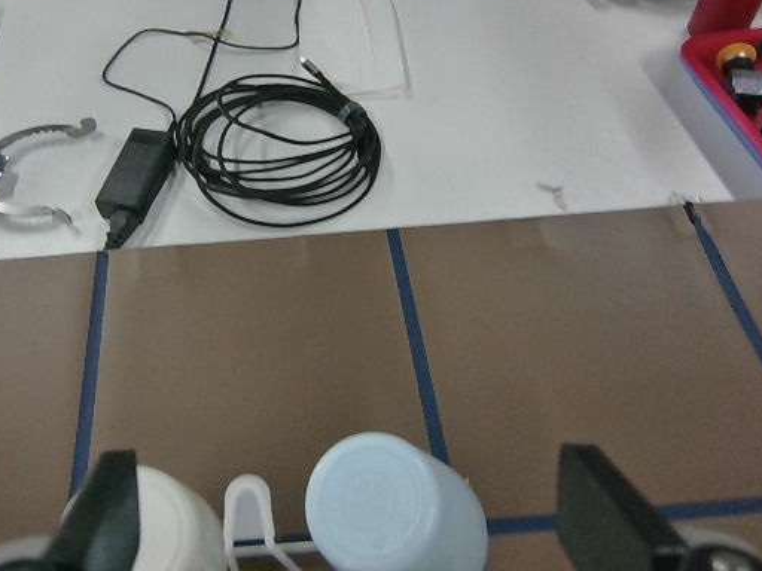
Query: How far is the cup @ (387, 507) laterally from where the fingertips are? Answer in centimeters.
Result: right: 2.7
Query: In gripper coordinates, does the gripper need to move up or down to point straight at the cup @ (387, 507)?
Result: down
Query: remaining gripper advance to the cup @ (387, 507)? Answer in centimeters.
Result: 12.1
